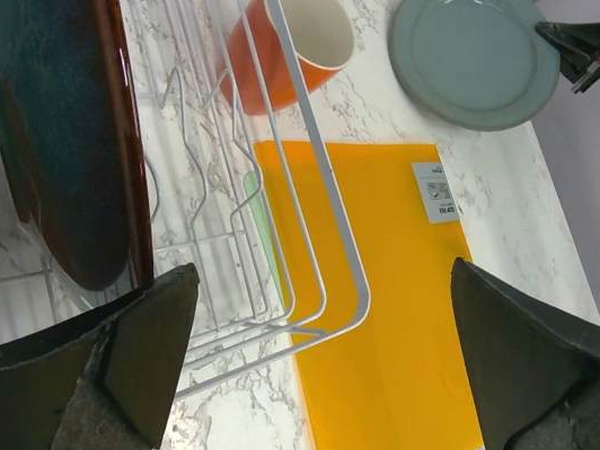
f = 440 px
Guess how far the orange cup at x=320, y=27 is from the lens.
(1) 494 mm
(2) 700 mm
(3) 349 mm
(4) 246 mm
3
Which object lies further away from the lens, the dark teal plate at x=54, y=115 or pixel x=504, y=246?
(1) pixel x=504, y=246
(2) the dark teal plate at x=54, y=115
1
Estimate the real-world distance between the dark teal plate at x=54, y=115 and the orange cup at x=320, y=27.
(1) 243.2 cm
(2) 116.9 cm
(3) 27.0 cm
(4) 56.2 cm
3
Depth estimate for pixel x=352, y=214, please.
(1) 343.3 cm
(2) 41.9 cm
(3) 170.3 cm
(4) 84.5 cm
2
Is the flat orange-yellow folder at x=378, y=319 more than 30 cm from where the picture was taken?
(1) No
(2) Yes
2
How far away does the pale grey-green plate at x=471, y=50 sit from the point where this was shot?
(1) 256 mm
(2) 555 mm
2
